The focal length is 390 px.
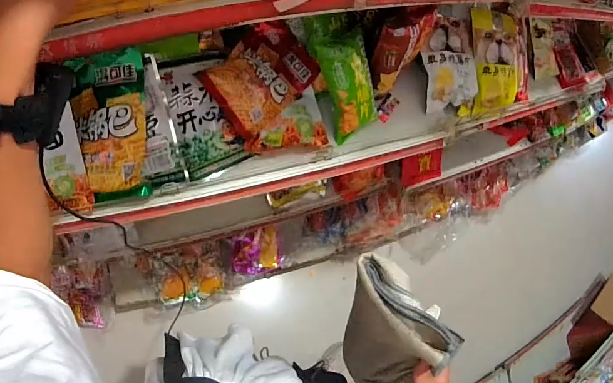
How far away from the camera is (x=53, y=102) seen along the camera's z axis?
26.1cm

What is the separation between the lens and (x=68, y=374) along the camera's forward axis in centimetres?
18.1

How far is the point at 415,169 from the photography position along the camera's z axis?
3.310 feet

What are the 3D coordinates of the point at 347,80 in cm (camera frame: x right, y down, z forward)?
(6.9, -17.7, 60.5)

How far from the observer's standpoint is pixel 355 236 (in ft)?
4.292

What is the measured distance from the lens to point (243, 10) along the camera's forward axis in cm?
35.4

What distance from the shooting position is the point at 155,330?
48.22 inches

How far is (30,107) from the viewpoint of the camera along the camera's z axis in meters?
0.219

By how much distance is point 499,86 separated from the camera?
0.760 metres

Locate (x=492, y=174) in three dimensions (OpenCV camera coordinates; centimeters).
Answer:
(80.4, -4.7, 152.7)

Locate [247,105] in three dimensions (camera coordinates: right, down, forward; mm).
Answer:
(-94, -136, 599)

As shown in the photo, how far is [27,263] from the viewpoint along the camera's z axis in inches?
9.51
